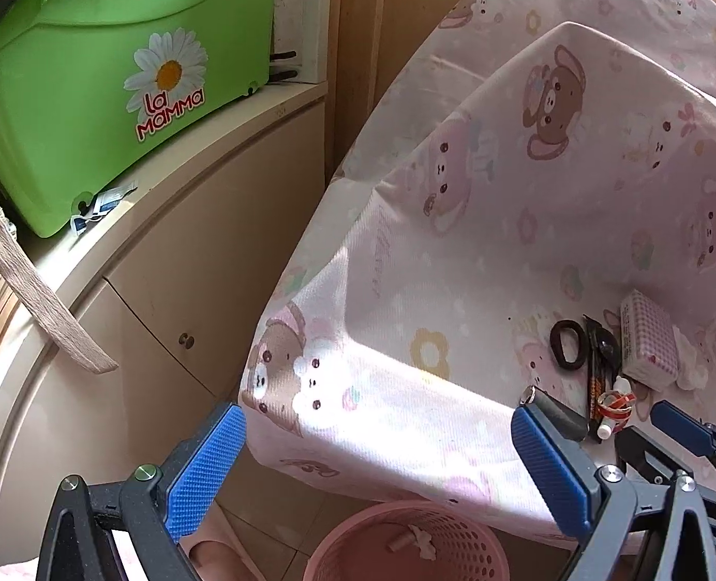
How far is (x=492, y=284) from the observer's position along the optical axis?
215 mm

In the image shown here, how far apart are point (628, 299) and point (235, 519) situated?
2.139ft

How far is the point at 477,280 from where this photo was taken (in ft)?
0.707

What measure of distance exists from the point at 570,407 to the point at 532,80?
0.760ft

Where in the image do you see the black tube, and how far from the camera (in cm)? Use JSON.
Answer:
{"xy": [561, 415], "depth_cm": 14.8}

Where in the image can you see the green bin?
(69, 97)

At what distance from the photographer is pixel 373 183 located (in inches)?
10.86

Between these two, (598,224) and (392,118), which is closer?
(598,224)

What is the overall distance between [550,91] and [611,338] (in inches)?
7.78

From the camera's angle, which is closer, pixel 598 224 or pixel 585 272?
pixel 598 224

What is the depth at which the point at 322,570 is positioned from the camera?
0.276 meters

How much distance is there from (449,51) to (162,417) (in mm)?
560

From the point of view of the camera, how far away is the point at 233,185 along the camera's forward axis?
14.57 inches

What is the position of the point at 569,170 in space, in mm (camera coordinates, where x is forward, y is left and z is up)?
(193, -161, 97)

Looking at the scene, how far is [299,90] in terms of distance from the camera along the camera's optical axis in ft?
1.340

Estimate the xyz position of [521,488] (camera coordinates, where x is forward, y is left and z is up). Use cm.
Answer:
(13.2, -8.9, -10.8)

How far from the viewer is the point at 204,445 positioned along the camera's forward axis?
0.079m

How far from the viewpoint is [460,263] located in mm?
218

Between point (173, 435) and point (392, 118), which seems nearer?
point (392, 118)
